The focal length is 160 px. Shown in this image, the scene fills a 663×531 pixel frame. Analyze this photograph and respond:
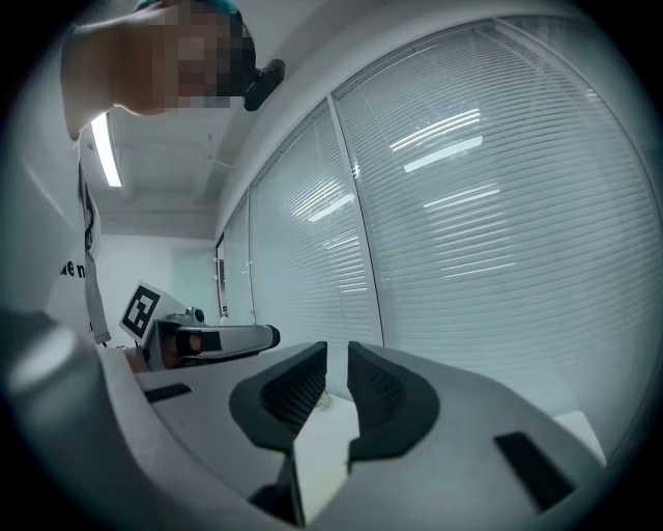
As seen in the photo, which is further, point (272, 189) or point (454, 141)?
point (272, 189)

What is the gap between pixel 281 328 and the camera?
933mm

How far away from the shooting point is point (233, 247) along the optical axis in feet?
5.660

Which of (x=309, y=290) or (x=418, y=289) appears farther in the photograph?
(x=309, y=290)

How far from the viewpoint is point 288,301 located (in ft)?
2.870

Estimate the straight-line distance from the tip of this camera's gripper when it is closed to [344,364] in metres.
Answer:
0.621

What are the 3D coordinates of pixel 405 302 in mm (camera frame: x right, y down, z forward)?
(230, 122, 457)

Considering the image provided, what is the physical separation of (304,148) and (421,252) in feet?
3.036

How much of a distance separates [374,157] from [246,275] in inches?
54.59

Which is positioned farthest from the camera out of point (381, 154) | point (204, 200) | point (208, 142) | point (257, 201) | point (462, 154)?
point (204, 200)

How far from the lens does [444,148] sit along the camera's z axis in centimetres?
36.6

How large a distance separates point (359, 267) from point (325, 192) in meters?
0.399

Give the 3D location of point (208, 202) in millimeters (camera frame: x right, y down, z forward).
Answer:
(-2771, -1365, 2848)

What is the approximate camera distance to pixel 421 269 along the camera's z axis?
1.413 ft

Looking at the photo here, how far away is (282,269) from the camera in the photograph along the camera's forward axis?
36.70 inches

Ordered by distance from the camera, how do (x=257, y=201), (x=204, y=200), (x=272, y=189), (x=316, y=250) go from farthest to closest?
(x=204, y=200)
(x=257, y=201)
(x=272, y=189)
(x=316, y=250)

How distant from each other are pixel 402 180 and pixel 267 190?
1.066m

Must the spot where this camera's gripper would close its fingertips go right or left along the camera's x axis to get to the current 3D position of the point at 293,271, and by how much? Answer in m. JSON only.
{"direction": "left", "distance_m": 0.205}

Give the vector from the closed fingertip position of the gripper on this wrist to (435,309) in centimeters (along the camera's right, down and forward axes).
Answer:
(30.7, 8.1, 29.0)

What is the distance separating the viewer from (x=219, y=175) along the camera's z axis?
96.30 inches

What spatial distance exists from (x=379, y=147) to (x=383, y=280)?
512 millimetres

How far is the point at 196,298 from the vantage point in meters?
2.351

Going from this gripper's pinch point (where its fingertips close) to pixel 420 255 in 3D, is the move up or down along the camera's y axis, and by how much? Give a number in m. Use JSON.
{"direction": "up", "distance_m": 0.077}

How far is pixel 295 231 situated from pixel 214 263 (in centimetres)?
288.3

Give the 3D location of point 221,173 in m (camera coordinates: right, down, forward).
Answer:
(-2.154, -1.743, 2.415)

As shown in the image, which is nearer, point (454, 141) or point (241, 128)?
point (454, 141)

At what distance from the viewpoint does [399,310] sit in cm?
46.8
